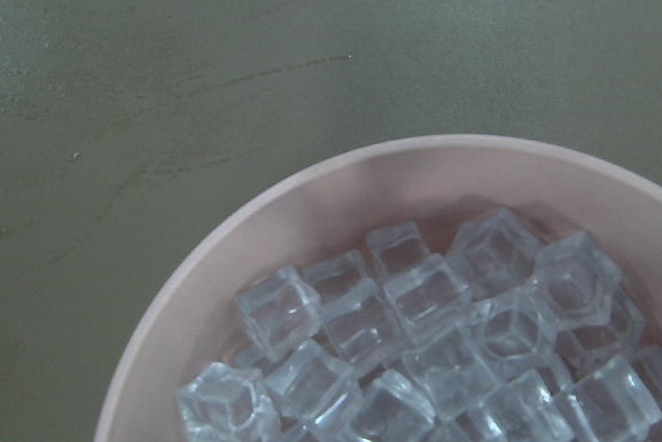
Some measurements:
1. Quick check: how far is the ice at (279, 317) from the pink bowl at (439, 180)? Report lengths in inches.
2.9 in.
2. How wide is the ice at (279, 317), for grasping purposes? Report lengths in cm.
2.7 cm.
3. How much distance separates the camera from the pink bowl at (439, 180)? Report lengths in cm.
16.8 cm.
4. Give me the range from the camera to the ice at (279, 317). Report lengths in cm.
18.6 cm.
